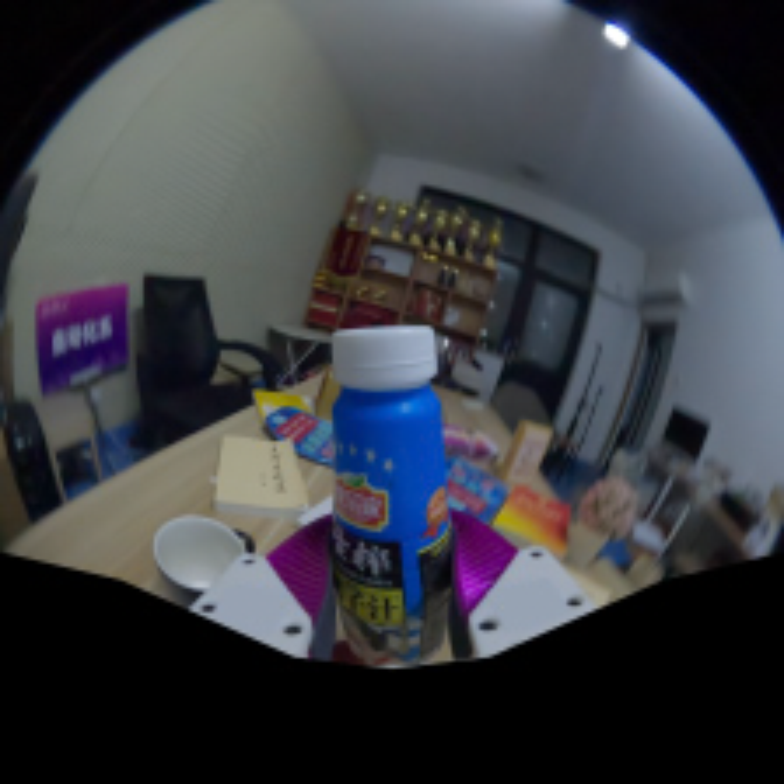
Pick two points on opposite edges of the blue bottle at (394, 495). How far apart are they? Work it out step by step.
Real size ≈ 3.8 cm
Opposite edges: (334, 495), (446, 495)
Size in the image = 446 - 334 = 112 px
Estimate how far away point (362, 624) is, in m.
0.098
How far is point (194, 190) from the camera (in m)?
1.081
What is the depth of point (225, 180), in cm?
125.1
